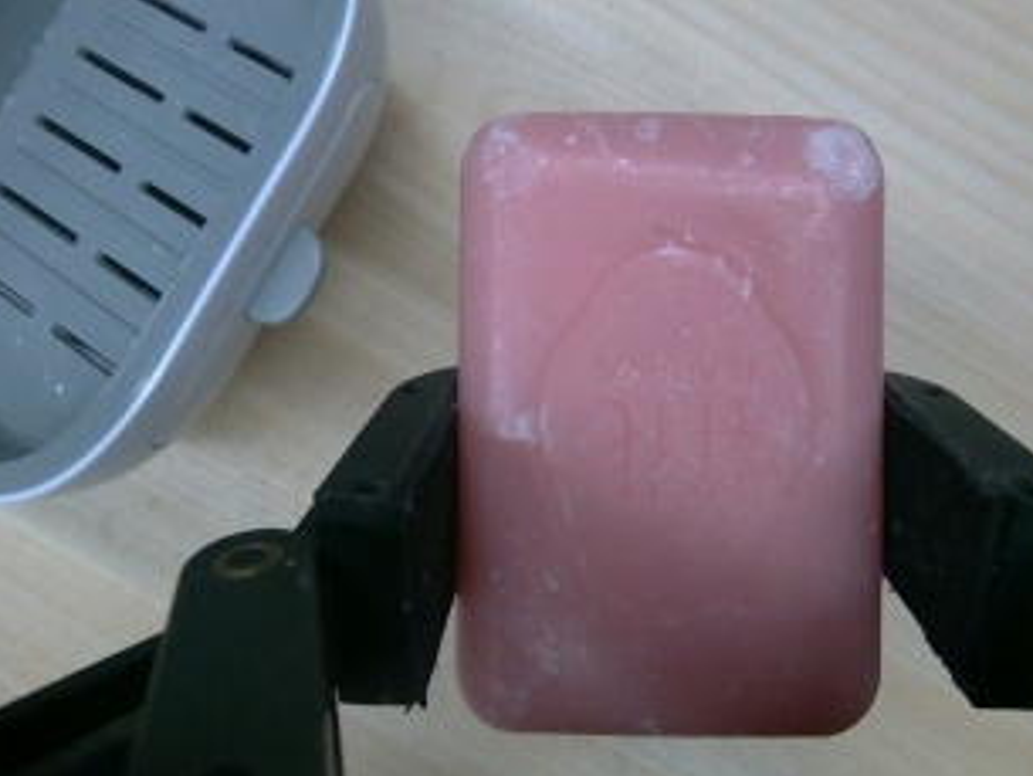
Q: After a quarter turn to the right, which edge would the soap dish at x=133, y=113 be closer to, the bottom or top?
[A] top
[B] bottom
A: [A] top
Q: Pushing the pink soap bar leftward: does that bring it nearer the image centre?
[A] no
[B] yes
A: [B] yes
